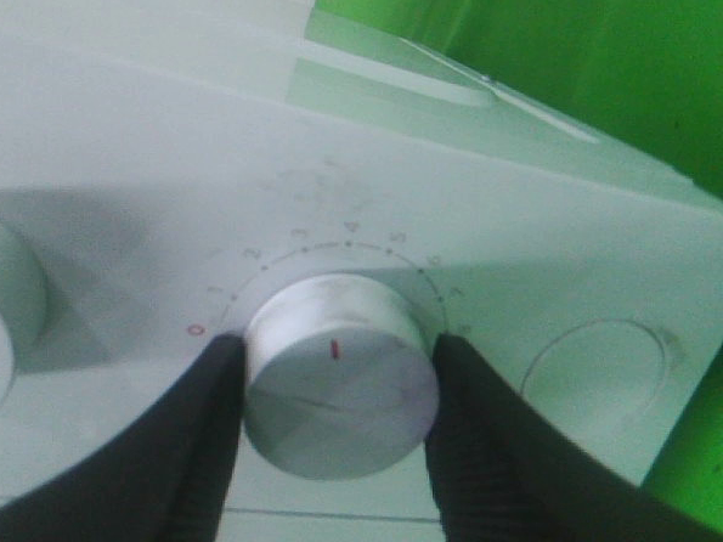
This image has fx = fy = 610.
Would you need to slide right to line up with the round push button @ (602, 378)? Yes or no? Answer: Yes.
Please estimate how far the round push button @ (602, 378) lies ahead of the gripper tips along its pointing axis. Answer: 1.3cm.
